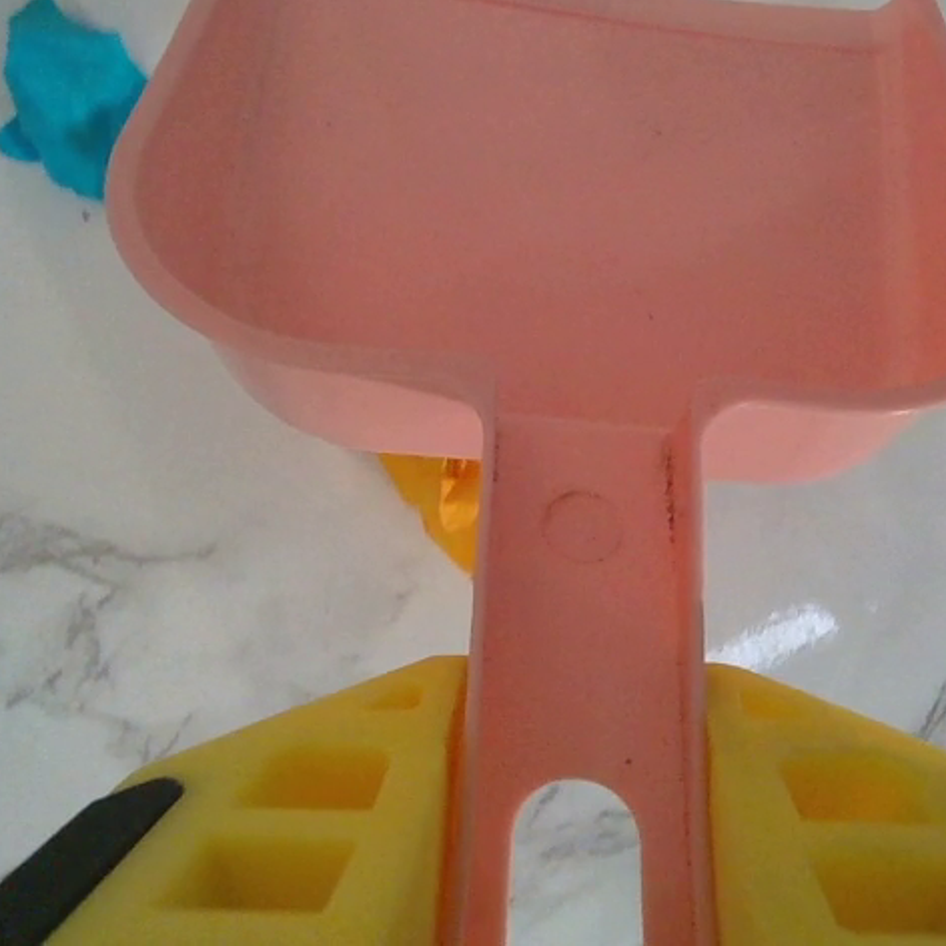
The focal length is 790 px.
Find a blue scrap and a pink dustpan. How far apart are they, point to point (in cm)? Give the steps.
Blue scrap: pixel (73, 79), depth ≈ 15.0 cm
Pink dustpan: pixel (576, 225), depth ≈ 14.9 cm
Gap in the image plane ≈ 10.1 cm
Depth gap = 15.0 − 14.9 = 0.1 cm
Straight-line distance = √(gap in the image plane² + depth gap²) = √(10.1² + 0.1²) = 10.1 cm
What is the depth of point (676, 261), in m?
0.149
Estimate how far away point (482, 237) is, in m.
0.146
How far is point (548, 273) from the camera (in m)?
0.145
